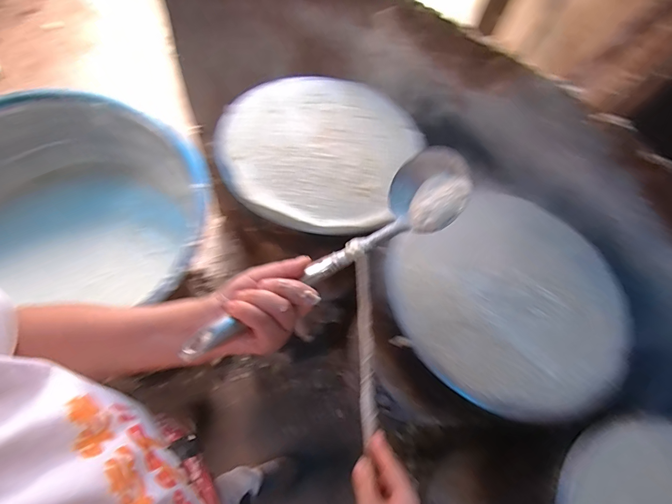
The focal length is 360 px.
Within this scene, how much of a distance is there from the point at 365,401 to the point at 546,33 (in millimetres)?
1516

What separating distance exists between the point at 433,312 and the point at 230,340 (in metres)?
0.327

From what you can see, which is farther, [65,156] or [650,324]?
[65,156]

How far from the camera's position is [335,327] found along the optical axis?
1352 mm

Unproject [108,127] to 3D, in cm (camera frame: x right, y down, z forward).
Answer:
(-51.5, -28.4, 81.6)

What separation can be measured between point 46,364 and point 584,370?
637 mm

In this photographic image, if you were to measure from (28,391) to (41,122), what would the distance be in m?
0.817

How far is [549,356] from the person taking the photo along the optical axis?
0.523 metres

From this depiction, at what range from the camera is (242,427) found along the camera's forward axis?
1.271 metres

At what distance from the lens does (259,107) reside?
0.680m

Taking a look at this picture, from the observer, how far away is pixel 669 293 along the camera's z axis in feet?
2.132

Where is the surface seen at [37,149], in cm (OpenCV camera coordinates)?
(-69.1, -23.8, 83.3)

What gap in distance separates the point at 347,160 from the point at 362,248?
320 mm

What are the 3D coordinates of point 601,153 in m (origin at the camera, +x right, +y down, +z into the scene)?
(0.427, -0.158, 0.578)

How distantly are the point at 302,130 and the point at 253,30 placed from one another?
1.452ft

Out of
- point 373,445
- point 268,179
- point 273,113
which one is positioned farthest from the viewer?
point 273,113

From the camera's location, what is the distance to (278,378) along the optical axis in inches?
52.25

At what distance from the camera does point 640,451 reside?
50.1cm

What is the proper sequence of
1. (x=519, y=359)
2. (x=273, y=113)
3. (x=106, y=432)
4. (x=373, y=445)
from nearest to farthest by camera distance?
(x=106, y=432) < (x=373, y=445) < (x=519, y=359) < (x=273, y=113)

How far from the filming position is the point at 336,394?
1.303 m

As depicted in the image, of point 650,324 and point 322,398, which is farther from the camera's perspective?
point 322,398

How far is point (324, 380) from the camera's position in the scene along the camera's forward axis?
1.321m

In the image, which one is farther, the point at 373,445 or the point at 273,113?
the point at 273,113
